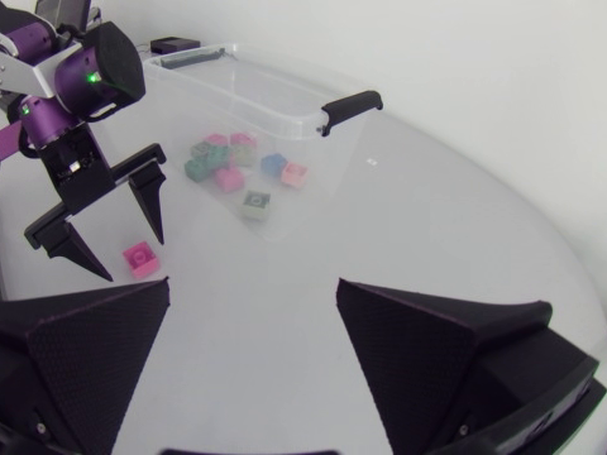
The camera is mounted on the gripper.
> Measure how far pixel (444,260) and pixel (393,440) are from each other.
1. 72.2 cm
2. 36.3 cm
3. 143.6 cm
2
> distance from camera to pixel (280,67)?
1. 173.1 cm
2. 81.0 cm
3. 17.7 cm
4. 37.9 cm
4
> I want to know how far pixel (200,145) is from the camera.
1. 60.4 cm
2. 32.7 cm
2
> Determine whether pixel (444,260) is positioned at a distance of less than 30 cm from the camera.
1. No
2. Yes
1
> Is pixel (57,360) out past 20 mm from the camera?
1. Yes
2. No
1
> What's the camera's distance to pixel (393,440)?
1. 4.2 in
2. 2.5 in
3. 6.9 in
2
